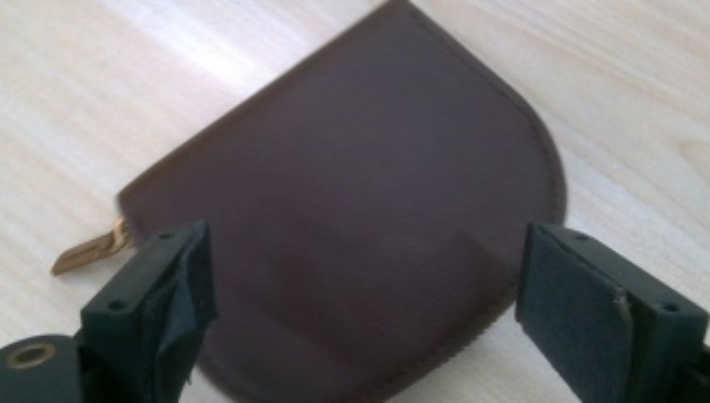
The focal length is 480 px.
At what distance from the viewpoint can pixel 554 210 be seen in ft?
0.461

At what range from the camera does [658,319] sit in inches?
2.58

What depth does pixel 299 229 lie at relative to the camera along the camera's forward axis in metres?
0.128

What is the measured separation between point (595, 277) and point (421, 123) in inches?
3.14

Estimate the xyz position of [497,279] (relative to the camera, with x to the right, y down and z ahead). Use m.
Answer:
(0.040, 0.022, 0.135)

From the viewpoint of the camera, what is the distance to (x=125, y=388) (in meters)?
0.063

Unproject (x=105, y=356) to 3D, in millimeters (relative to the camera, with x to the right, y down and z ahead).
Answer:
(-34, 21, 62)

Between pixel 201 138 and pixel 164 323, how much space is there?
0.089 m

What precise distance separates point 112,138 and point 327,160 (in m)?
0.075

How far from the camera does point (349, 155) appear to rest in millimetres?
140

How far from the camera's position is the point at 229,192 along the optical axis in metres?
0.133

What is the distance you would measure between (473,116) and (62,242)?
0.135 metres

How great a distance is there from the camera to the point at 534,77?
152 millimetres

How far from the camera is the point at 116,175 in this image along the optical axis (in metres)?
0.149

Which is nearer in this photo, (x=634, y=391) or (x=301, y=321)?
(x=634, y=391)

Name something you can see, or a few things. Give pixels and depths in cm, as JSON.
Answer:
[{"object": "brown leather pouch", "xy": [362, 208], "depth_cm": 12.9}]

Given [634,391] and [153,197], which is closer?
[634,391]
